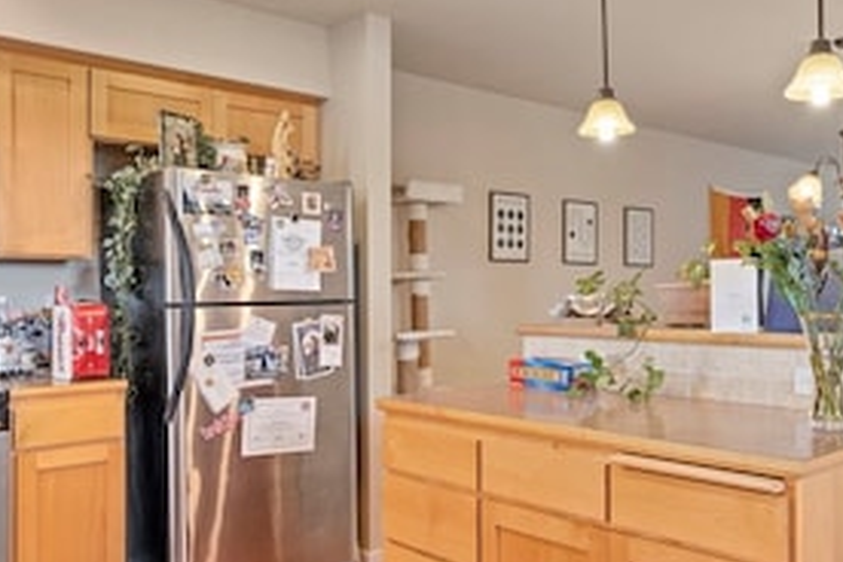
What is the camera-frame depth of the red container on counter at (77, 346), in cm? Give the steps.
Edge pixels: (80, 300), (80, 381)
Actual size across the view ≈ 29.5 cm
Apparent size = 381 − 300 = 81 px
Focal length ≈ 820 px
Depth = focal length × actual size / apparent size = 820 × 29.5 / 81 = 298.6 cm
